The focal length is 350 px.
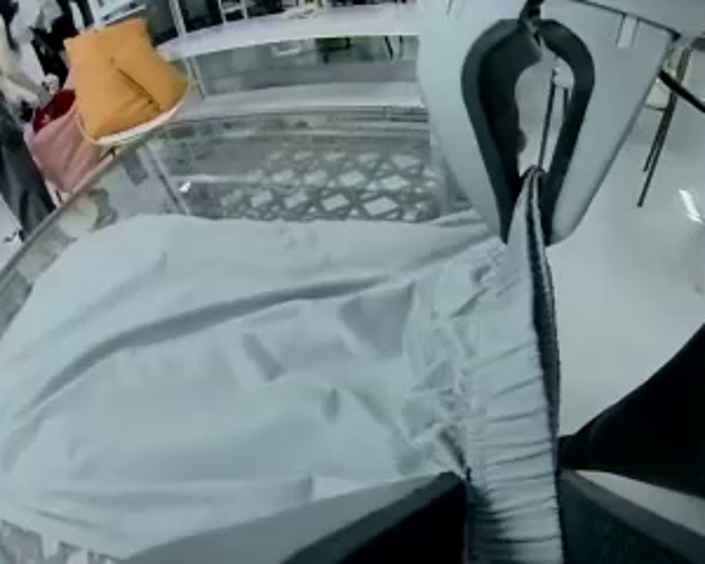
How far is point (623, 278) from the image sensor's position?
94.3 cm

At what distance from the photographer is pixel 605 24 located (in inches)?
3.53

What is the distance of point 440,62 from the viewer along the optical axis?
0.433 ft

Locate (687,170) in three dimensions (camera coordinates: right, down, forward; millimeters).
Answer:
(1536, -598, 1140)

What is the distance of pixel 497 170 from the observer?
0.445 feet

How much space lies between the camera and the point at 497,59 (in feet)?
0.435

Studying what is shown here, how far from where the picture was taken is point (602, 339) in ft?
2.800

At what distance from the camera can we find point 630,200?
3.712 feet

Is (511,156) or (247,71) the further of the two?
(247,71)

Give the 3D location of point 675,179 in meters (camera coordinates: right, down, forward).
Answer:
(1.420, -0.522, 1.127)

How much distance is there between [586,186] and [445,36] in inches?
3.36

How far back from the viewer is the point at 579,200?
0.388 ft

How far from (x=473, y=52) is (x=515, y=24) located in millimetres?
21

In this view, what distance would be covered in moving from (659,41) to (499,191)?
0.087m

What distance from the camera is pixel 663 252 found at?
94.0cm

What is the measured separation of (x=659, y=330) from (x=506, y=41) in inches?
44.13

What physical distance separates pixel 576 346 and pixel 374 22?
1.537 meters

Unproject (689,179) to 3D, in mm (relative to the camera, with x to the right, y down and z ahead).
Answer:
(1502, -533, 1103)

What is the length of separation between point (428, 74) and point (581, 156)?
0.072 metres
